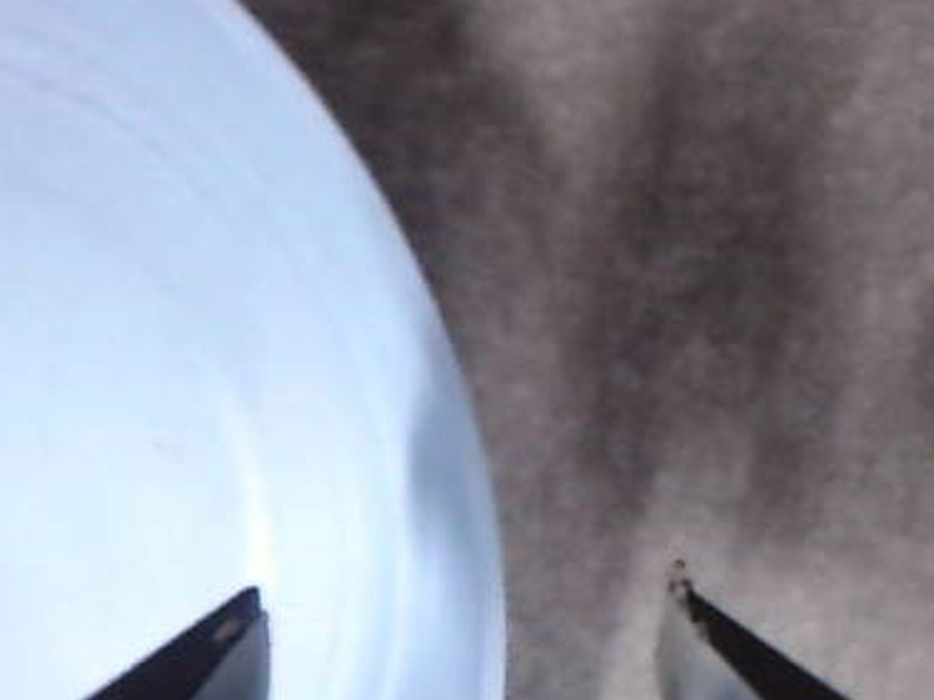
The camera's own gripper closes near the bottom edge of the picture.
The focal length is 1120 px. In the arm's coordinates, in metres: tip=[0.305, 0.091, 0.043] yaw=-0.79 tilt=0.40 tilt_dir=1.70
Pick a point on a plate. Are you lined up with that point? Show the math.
Plate: pixel (51, 340)
Going straight down, the gripper lands at: (508, 631)
Gap right in the picture ~ -0.079 m
Gap up in the picture ~ 0.031 m
Picture right, in the arm's axes = (cos(yaw), sin(yaw)) = (cos(-0.79), sin(-0.79)) = (0.704, -0.710)
Picture up, in the arm's axes = (-sin(yaw), cos(yaw)) = (0.710, 0.704)
Move = gap right * picture right + gap up * picture up = -0.079 * (0.704, -0.710) + 0.031 * (0.710, 0.704) = (-0.034, 0.078) m
Target = tip + move = (0.305, 0.091) + (-0.034, 0.078) = (0.271, 0.169) m
Distance to move = sqrt((-0.034)**2 + 0.078**2) = 0.085 m
Lined up (within 0.02 m)? 0.085 >= 0.02, so no
